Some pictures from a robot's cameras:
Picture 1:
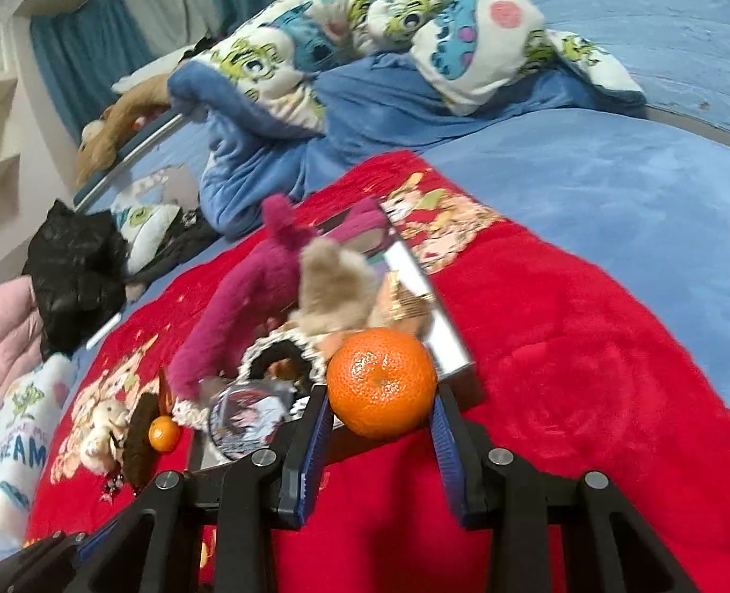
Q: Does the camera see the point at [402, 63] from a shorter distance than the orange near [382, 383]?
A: no
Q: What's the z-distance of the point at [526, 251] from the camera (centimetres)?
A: 25.2
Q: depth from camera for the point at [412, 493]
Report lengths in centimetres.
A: 15.3
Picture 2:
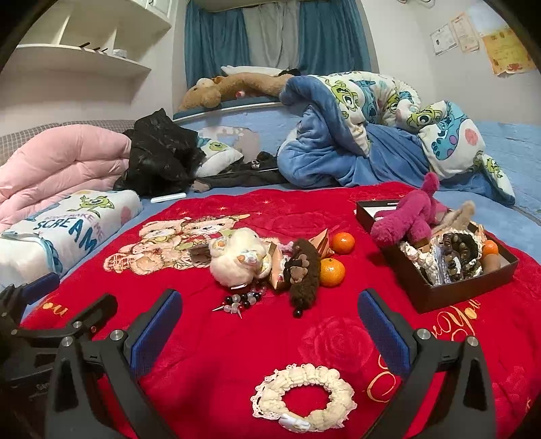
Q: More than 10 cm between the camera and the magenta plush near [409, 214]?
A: yes
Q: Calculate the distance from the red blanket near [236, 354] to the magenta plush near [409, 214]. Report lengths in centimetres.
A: 27.0
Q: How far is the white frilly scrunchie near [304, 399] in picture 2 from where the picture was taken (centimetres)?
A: 11.3
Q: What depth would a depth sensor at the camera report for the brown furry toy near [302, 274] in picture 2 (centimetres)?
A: 21.8
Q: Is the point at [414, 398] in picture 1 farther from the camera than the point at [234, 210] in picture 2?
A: no
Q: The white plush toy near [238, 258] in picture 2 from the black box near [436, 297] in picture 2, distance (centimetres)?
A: 22.5
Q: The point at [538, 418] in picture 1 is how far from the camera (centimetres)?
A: 15.2
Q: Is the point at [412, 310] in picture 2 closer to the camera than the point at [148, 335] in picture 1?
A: yes
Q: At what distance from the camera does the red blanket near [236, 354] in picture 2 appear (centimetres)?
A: 16.1
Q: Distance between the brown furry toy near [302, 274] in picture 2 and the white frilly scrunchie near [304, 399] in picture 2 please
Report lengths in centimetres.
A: 13.1
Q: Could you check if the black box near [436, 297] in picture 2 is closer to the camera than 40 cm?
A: yes
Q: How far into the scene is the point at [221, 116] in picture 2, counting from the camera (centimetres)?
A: 121.4
